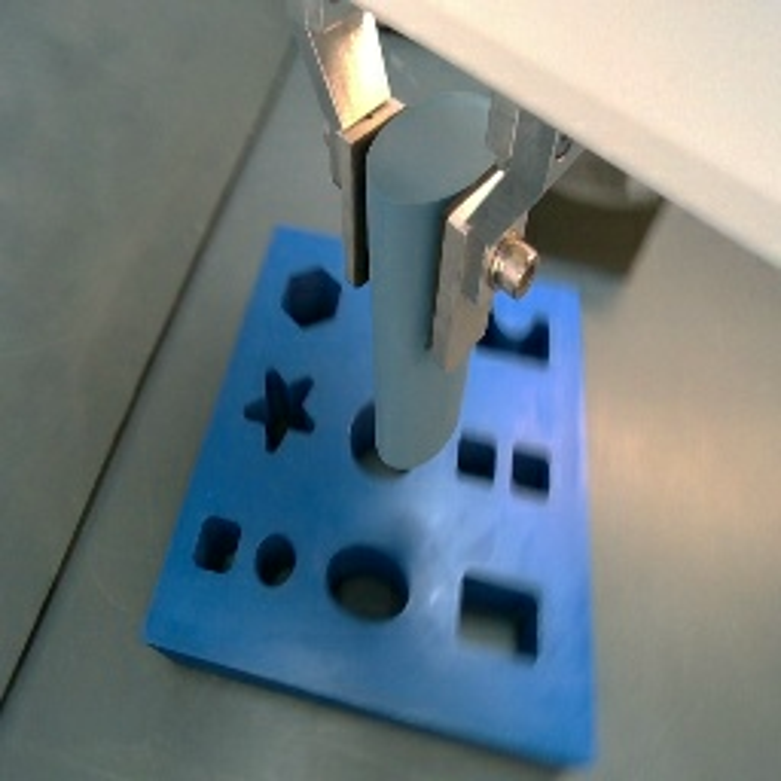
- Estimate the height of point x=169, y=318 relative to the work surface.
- It's 0.000 metres up.
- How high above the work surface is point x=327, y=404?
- It's 0.049 metres up.
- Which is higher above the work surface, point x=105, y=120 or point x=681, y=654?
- Point x=105, y=120 is higher.
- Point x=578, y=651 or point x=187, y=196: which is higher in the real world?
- Point x=578, y=651 is higher.
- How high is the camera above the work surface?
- The camera is at 0.307 metres.
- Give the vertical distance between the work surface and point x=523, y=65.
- Its height is 0.268 metres.
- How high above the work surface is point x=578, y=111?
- Its height is 0.267 metres.
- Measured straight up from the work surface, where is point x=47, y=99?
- It's 0.107 metres up.
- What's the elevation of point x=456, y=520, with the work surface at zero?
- It's 0.049 metres up.
